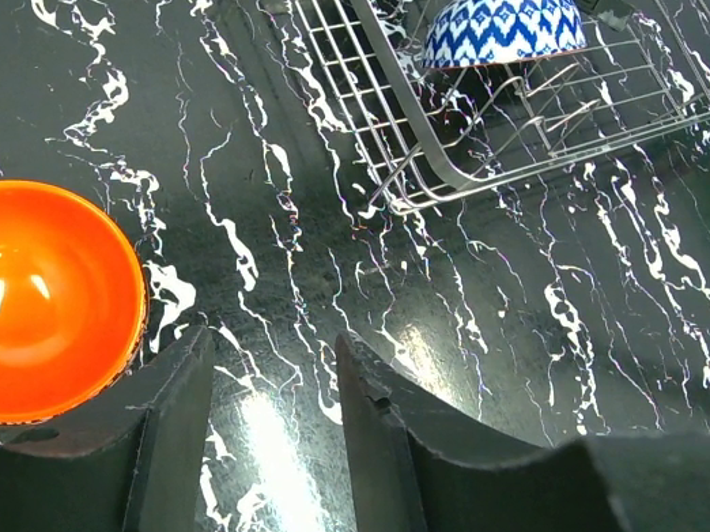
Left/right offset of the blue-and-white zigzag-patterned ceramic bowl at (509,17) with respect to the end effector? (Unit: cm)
It's 14.9 centimeters right.
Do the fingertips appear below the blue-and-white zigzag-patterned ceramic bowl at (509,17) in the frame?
Yes.
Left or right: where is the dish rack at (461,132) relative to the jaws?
Hmm, right.
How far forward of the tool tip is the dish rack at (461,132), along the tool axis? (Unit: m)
0.310 meters more.
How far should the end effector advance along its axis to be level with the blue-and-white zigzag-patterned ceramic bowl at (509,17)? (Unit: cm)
About 27.4 centimeters.
